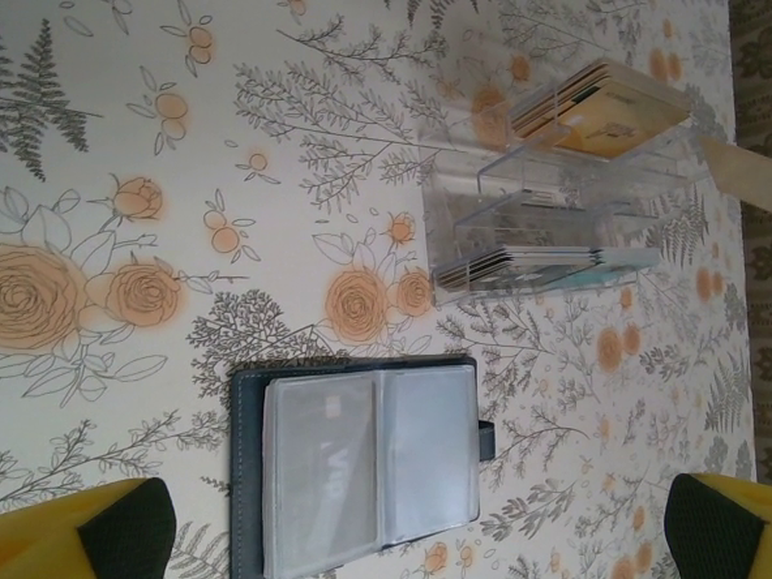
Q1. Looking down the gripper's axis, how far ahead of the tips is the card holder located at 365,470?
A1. 0.133 m

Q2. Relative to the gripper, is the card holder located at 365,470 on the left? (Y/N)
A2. Y

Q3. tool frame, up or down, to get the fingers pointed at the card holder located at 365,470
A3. down

